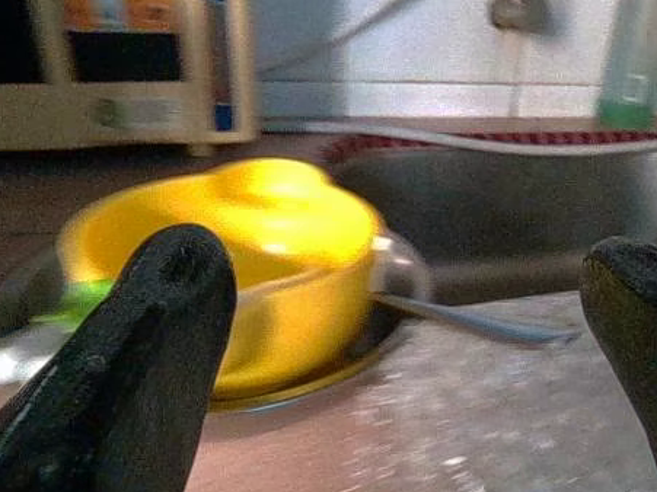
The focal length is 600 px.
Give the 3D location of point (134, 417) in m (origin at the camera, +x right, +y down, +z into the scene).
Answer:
(-0.021, 0.019, 0.067)

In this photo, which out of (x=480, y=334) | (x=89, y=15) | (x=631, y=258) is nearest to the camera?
(x=631, y=258)

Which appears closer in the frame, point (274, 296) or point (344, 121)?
point (274, 296)

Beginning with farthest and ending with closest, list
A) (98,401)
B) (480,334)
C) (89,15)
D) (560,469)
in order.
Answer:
(89,15), (480,334), (560,469), (98,401)

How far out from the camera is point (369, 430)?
0.591 feet

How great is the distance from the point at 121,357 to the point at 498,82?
23.72 inches

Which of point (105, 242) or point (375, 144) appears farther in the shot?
point (375, 144)

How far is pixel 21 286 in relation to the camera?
28.4cm

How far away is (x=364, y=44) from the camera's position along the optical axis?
56.7cm

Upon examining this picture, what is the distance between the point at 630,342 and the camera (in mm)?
85

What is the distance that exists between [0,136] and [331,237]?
0.872 feet

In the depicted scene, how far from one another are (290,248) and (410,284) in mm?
58

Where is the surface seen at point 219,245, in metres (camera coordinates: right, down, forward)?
(-0.018, 0.000, 0.099)

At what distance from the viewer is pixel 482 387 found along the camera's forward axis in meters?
0.184

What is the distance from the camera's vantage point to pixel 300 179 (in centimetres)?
26.8

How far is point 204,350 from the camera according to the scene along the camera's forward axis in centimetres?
8.9

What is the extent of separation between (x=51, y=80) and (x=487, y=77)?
0.407 meters

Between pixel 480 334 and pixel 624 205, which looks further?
pixel 624 205

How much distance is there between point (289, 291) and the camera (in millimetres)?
176

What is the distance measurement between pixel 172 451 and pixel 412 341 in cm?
13.4

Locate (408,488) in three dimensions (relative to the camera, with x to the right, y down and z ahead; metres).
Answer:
(0.022, 0.066, 0.158)

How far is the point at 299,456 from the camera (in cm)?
19.1
